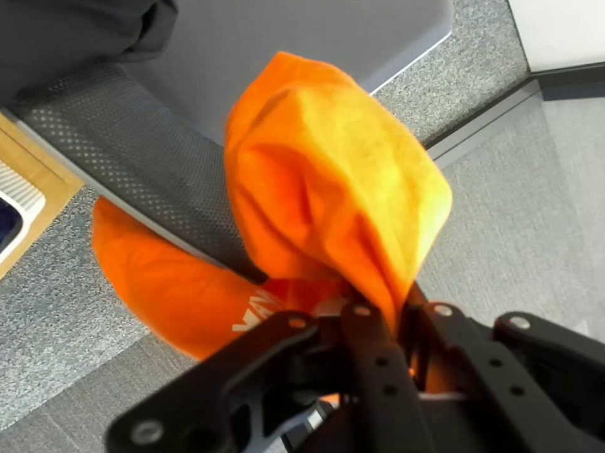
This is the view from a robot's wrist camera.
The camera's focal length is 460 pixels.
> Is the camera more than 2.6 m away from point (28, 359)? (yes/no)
No.
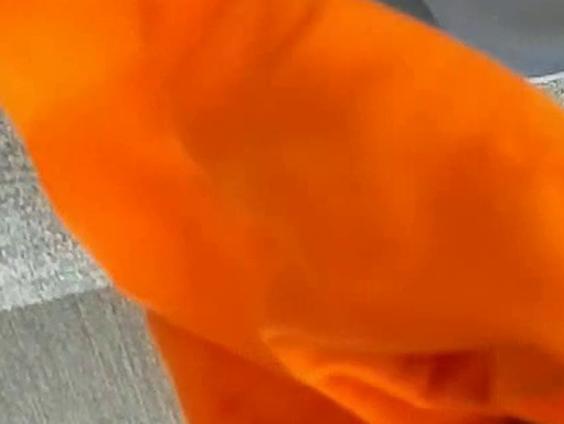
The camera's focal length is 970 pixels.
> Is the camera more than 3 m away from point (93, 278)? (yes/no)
No.
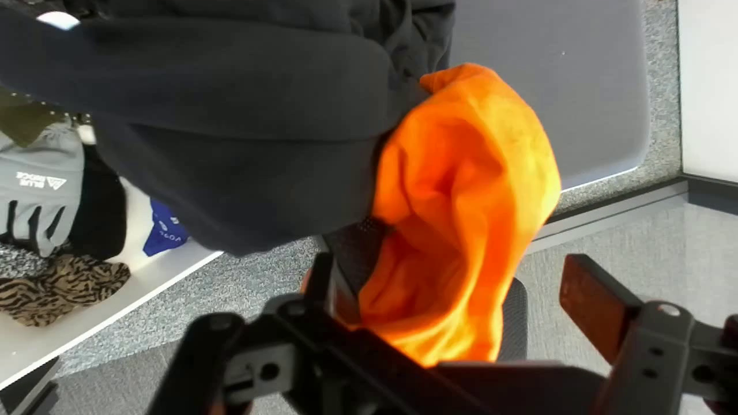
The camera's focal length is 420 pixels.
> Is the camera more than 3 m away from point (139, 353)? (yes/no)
No.
